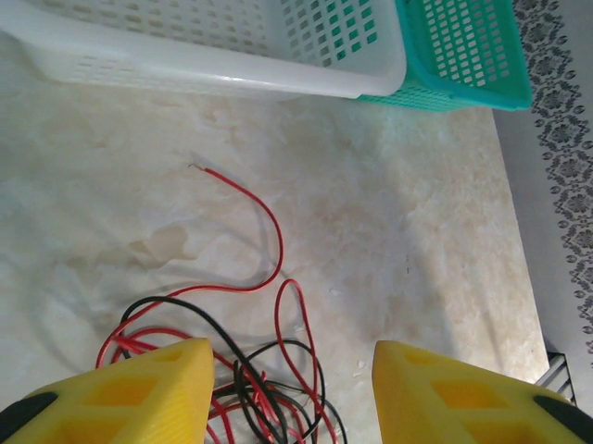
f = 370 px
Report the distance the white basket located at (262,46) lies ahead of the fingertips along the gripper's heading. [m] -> 0.29
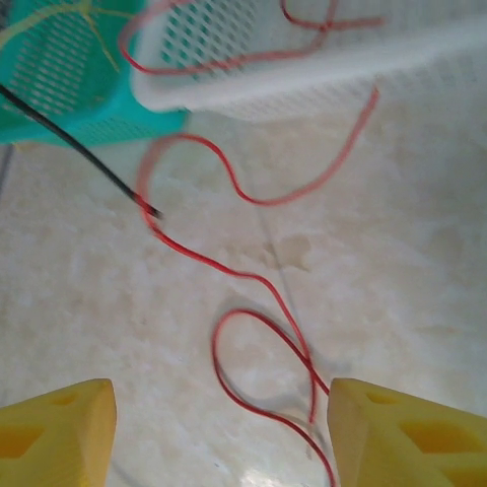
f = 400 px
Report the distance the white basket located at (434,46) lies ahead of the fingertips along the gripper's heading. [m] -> 0.12
